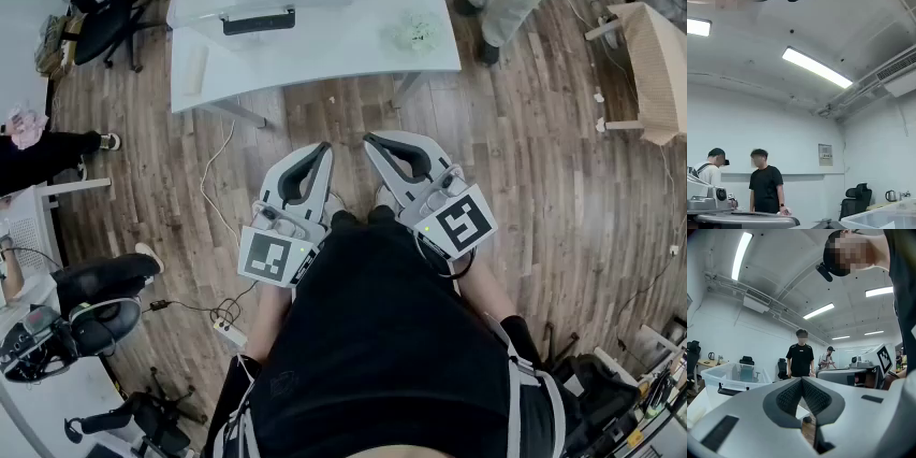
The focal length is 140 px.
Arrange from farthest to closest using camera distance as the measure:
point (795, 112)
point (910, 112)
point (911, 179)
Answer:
point (795, 112) → point (910, 112) → point (911, 179)

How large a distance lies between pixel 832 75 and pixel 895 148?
1.935 m

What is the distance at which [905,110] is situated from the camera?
2.426 meters

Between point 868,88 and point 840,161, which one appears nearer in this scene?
point 868,88

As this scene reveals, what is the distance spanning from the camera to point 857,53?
2.409 metres

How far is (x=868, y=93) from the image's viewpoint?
2.941m

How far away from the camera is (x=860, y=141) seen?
10.580 feet

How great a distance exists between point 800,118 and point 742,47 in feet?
6.067

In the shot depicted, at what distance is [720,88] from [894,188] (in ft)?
13.102

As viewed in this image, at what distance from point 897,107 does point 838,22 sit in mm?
2056

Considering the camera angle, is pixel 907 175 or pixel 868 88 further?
pixel 868 88

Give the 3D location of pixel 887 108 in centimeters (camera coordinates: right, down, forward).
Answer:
(193.9, -22.6, 282.6)

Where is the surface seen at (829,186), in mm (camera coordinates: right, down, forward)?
(631, 1695, 2910)

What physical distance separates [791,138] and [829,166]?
118.0 cm

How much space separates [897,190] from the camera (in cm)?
200.5

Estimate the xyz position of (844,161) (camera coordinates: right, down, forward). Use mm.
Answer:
(1143, 1267, 3439)

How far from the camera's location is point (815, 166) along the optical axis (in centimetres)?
293.9

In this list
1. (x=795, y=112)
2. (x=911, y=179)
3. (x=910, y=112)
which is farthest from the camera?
(x=795, y=112)

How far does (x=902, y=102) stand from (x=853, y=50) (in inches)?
59.79

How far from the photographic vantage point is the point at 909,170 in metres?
1.955

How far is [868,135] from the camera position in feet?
9.995

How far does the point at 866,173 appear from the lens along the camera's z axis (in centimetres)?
276.0

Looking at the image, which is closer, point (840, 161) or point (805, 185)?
point (805, 185)
